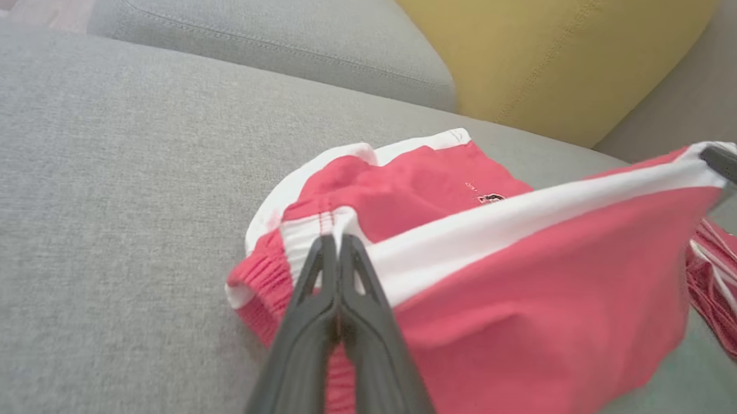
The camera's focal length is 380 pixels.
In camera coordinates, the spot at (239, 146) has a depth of 24 cm.
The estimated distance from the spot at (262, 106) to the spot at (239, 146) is 7 cm.
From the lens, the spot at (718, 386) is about 29 cm away.
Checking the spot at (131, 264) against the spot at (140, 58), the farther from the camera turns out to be the spot at (140, 58).
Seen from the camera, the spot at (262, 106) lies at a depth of 29 cm.
